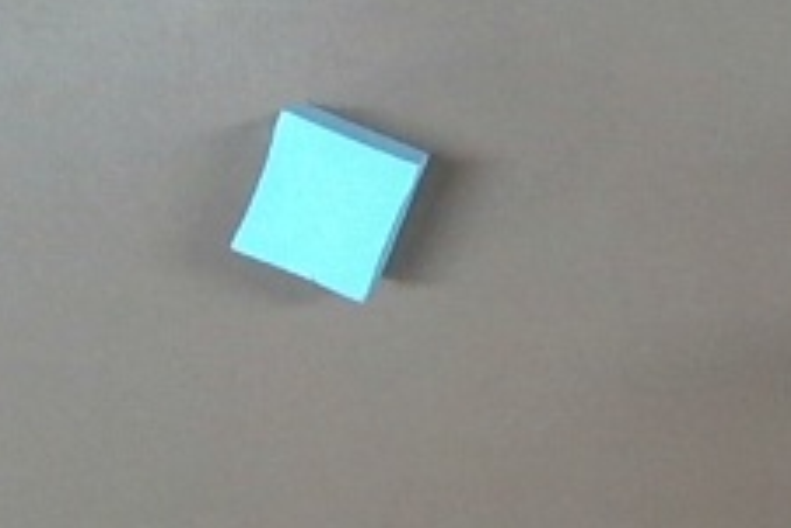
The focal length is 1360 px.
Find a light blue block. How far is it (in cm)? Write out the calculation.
Position in the image: (341, 180)
Edge pixels: (298, 274), (357, 128)
Size in pixels = √((357 − 298)² + (274 − 128)²) = 157 px
Actual size ≈ 6.3 cm
Depth = focal length × actual size ÷ size in pixels = 1360 × 6.3 ÷ 157 = 54.6 cm
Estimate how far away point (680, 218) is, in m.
0.601
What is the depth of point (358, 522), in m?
0.628
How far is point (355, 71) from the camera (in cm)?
58.9
